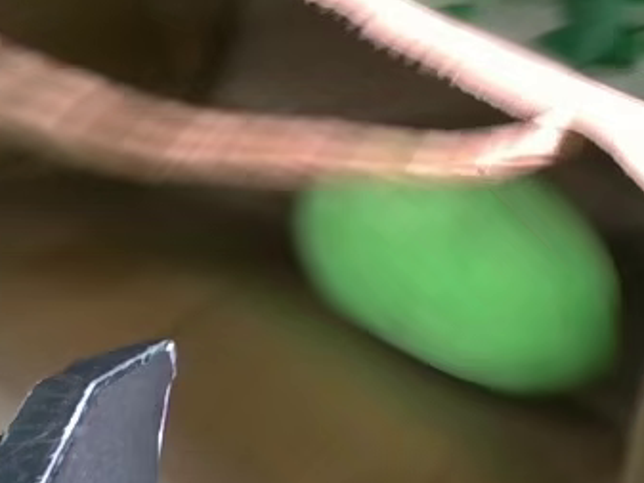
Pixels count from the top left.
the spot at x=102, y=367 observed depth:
84 mm.
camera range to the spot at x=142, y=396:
88 mm.
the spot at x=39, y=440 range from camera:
69 mm.
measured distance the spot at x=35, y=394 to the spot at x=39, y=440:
9 mm.
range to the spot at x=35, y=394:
77 mm.
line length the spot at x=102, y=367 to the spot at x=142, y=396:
7 mm.
